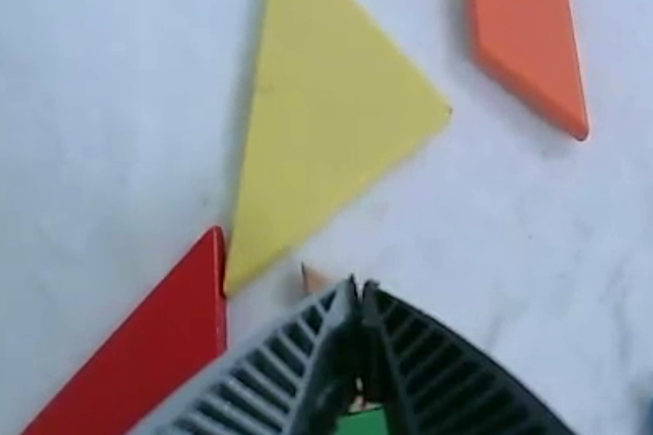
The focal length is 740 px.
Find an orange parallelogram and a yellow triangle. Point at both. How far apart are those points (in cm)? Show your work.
Orange parallelogram: at (519, 10), depth ≈ 17.8 cm
Yellow triangle: at (317, 107), depth ≈ 16.8 cm
Difference across the image ≈ 5.3 cm
Depth difference = 17.8 - 16.8 = 1.0 cm
Total distance = √(difference across the image² + depth difference²) = √(5.3² + 1.0²) = 5.4 cm
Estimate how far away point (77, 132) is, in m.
0.173
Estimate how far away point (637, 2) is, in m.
0.187
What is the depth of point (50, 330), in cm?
16.1
